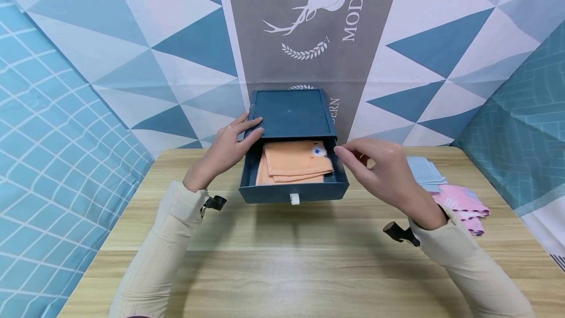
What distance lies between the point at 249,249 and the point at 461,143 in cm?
73.9

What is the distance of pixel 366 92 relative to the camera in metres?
0.540

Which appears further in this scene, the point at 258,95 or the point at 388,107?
the point at 388,107

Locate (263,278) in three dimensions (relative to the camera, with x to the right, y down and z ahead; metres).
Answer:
(-0.050, 0.274, 0.424)

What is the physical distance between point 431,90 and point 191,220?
632 millimetres

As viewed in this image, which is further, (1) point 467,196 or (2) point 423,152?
(2) point 423,152

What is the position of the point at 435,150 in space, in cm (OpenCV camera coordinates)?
(46.9, -3.0, 65.1)

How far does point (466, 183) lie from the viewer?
1.827ft

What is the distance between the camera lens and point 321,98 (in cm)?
50.0

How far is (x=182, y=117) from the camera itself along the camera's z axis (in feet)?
1.936

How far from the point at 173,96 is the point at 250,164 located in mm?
304

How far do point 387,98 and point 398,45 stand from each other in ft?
0.471

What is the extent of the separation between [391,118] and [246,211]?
505 mm

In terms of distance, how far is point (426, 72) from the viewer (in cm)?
48.2

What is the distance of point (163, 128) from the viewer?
0.619 meters

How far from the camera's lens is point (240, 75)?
494 mm

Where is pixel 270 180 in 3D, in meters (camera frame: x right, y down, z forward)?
(-0.032, 0.048, 0.398)

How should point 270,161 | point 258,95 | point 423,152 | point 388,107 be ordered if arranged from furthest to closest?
point 423,152 > point 388,107 > point 258,95 > point 270,161

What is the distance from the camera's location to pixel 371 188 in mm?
279

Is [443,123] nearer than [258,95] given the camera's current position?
No

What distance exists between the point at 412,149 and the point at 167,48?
0.724 metres

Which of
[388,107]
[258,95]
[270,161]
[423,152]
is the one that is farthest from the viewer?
[423,152]

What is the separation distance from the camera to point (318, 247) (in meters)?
0.460
